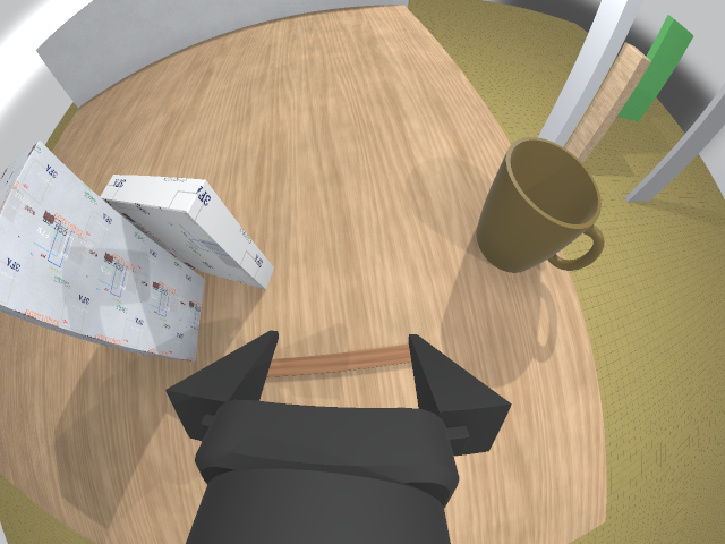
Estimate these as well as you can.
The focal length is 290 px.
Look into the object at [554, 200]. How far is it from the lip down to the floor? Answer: 9.7 cm
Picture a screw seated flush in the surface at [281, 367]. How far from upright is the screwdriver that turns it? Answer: 0°
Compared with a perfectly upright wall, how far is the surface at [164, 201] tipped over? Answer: 89°
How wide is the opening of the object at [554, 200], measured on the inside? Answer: 7.8 cm
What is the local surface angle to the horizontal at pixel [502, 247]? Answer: 85°
